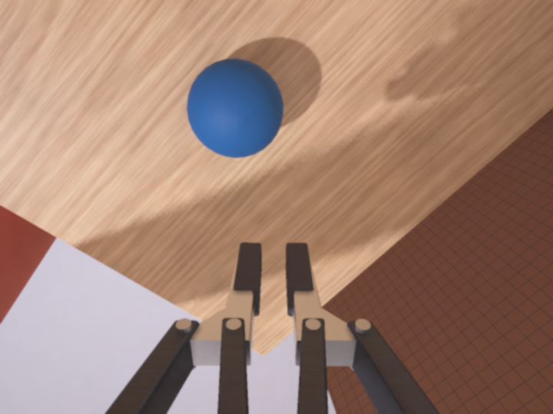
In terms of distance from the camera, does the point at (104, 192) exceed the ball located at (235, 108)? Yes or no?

yes

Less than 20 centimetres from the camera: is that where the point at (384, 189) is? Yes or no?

no

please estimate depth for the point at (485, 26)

Along the camera's viewing axis, the point at (485, 26) is 28.3 centimetres out.

